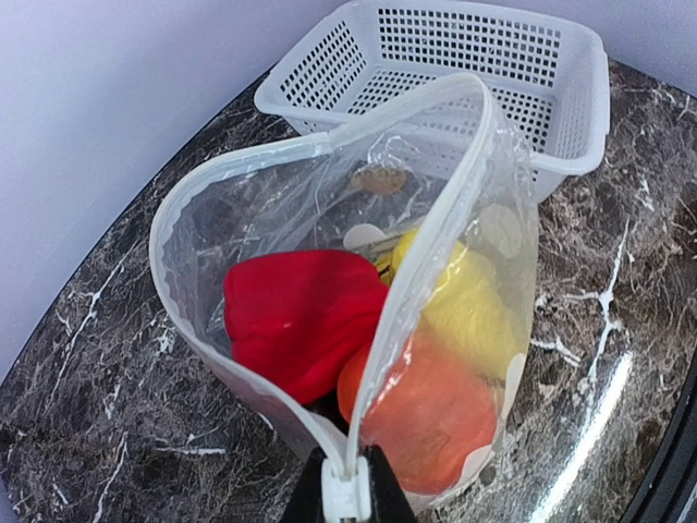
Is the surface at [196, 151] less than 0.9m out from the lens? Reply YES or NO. YES
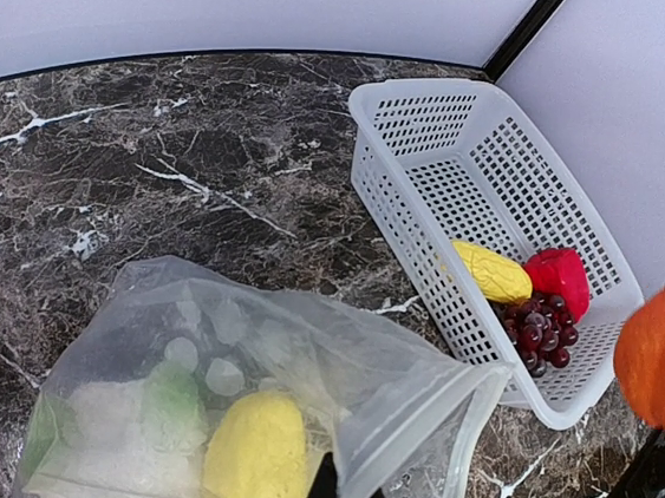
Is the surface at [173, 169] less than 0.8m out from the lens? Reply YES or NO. YES
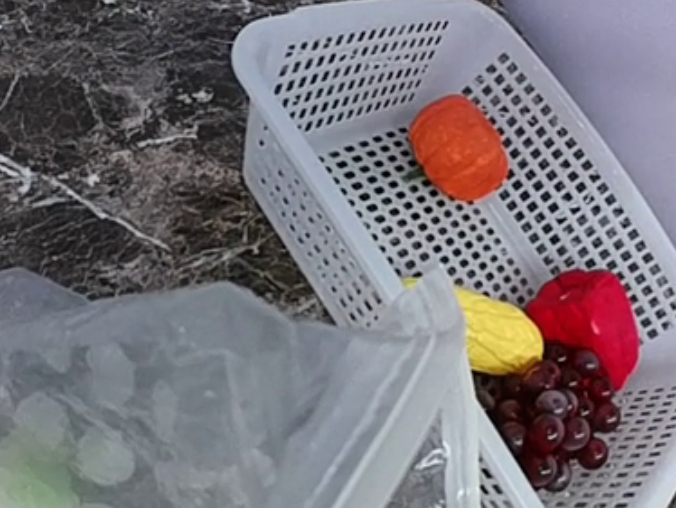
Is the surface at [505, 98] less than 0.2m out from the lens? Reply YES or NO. NO
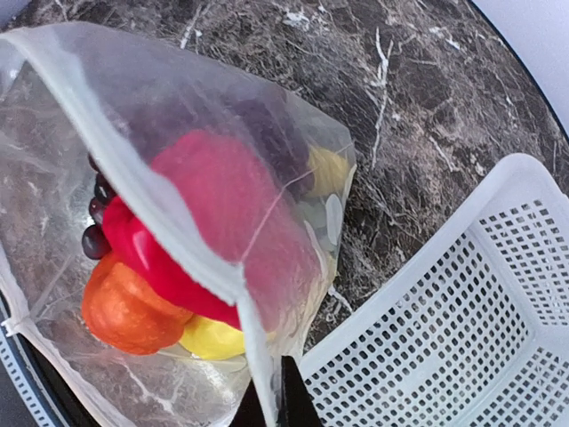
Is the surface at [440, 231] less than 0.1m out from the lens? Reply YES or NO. NO
